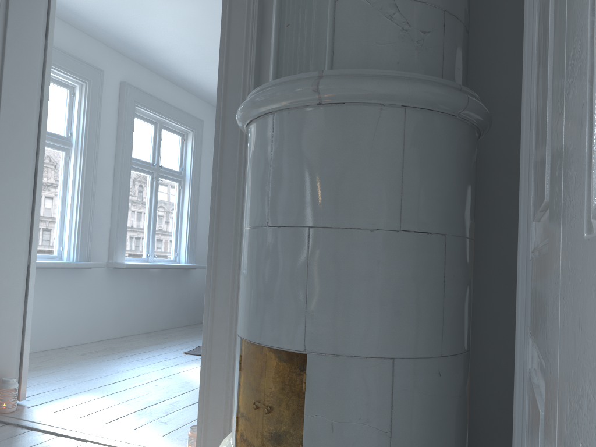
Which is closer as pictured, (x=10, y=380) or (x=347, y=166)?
(x=347, y=166)

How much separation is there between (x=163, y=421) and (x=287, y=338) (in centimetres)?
165

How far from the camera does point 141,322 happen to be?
549cm

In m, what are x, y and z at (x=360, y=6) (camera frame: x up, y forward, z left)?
(0.60, 1.36, -0.17)

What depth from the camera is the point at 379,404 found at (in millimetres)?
1253

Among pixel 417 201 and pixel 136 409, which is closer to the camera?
pixel 417 201

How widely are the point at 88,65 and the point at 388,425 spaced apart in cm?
442

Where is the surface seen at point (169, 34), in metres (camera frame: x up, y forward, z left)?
(1.77, 4.60, 1.15)

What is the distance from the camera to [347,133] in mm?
1293

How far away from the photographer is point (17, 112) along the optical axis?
2736mm

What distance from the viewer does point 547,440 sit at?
0.46 metres

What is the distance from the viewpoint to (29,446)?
2.24 meters

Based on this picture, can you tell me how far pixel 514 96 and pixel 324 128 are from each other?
82 centimetres

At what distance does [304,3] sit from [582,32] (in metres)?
1.40

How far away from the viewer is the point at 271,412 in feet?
4.39

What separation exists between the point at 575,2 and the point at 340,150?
95 centimetres

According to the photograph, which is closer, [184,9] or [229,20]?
[229,20]

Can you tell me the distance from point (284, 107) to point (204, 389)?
4.02 feet

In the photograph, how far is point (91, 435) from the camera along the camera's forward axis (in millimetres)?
2376

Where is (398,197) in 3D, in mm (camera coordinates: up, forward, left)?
(90, 1285, -250)

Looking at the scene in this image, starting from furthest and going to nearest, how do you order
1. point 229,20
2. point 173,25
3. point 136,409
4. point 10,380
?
point 173,25 > point 136,409 > point 10,380 > point 229,20

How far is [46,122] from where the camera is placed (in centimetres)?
291

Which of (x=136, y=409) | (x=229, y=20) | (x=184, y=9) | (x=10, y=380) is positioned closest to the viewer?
(x=229, y=20)
